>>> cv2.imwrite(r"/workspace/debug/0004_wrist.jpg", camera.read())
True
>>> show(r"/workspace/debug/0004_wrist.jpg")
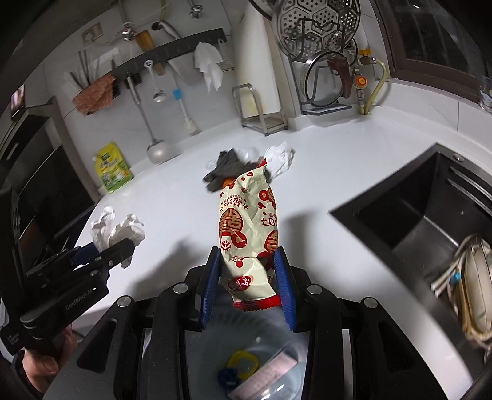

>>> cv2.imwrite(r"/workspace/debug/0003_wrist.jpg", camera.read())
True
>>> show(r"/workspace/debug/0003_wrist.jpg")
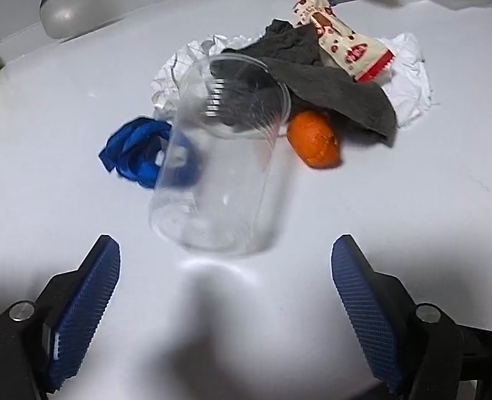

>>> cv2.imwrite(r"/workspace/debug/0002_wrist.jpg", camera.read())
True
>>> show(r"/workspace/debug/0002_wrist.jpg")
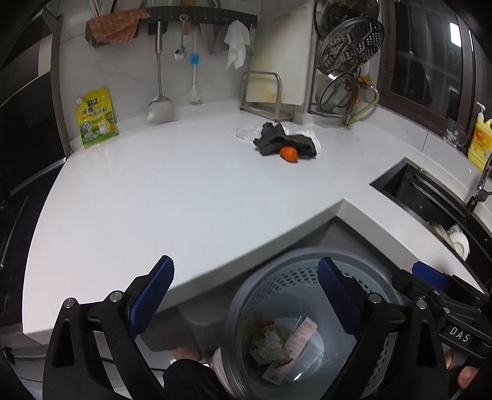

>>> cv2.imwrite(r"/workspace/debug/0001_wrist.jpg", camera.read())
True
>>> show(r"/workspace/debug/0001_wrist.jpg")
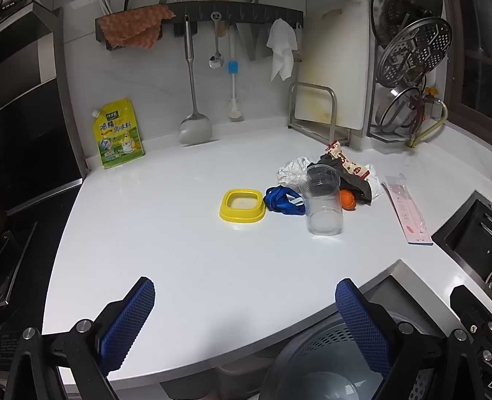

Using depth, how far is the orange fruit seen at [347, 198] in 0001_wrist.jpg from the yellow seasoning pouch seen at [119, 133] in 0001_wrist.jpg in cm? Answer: approximately 58 cm
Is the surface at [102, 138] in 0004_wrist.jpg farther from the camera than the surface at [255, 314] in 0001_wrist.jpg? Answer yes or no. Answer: yes
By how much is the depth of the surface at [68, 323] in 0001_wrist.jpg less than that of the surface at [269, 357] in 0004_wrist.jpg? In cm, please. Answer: 16 cm
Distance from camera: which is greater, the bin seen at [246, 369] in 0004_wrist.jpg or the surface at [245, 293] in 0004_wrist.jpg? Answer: the bin seen at [246, 369] in 0004_wrist.jpg
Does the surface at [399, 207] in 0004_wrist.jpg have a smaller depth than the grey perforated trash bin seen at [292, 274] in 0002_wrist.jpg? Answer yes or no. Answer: yes
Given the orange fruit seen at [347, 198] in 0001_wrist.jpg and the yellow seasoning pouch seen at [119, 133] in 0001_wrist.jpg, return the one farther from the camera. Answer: the yellow seasoning pouch
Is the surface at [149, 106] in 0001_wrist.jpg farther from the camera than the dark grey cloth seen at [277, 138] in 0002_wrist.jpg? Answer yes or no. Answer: yes
